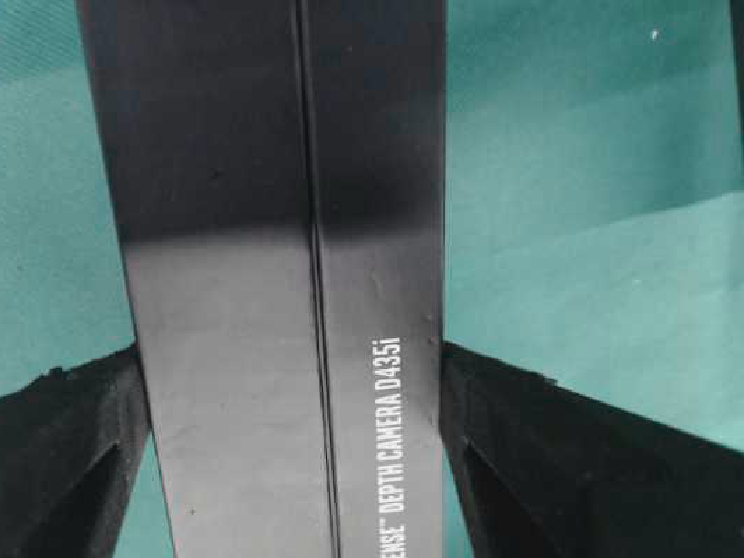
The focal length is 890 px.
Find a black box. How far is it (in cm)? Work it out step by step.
Pixel: (270, 421)
Endpoints: (133, 318), (442, 318)
Apparent size = 442 - 133 = 309 px
Real size ≈ 5.0 cm
Distance = focal length · real size / apparent size = 890 · 5.0 / 309 = 14.4 cm
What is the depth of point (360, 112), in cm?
13.1
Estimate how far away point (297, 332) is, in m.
0.146
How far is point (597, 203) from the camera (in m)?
0.257
